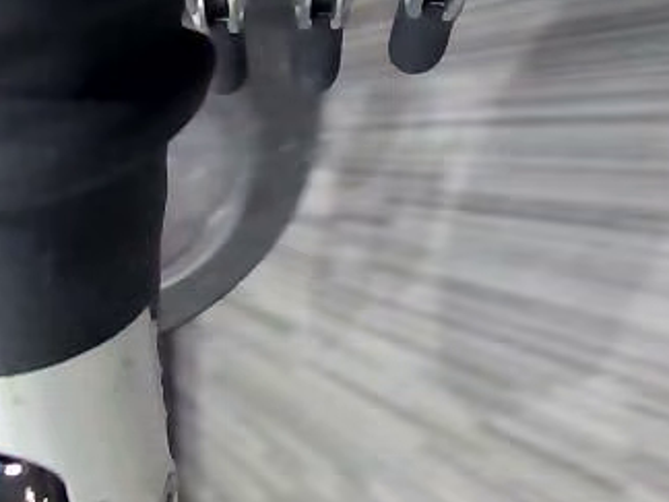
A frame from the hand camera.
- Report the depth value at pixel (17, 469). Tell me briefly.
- Looking through the camera, pixel (17, 469) is about 77mm away.
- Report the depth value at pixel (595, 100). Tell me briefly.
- Looking through the camera, pixel (595, 100) is about 640mm away.
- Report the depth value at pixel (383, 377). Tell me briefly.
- Looking through the camera, pixel (383, 377) is about 970mm away.
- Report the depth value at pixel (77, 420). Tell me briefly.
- Looking through the camera, pixel (77, 420) is about 76mm away.
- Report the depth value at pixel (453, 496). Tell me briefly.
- Looking through the camera, pixel (453, 496) is about 899mm away.
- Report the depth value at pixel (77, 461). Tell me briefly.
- Looking through the camera, pixel (77, 461) is about 78mm away.
